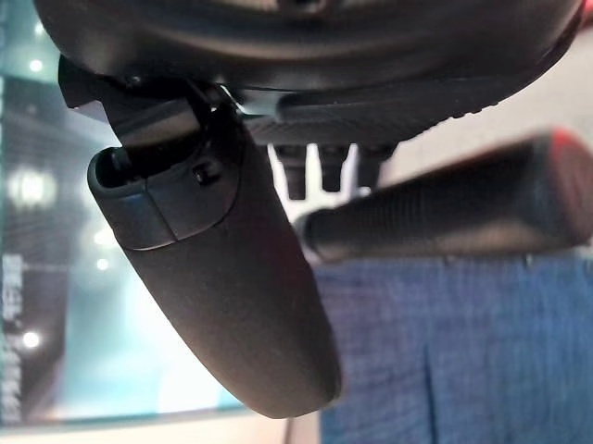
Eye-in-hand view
larger camera distance the point at (504, 235) or the point at (241, 98)	the point at (504, 235)
the point at (471, 235) camera distance	106 millimeters
est. distance the point at (343, 140) to the point at (241, 98)	33 millimeters
sensor-to-point at (296, 373) distance	85 millimeters
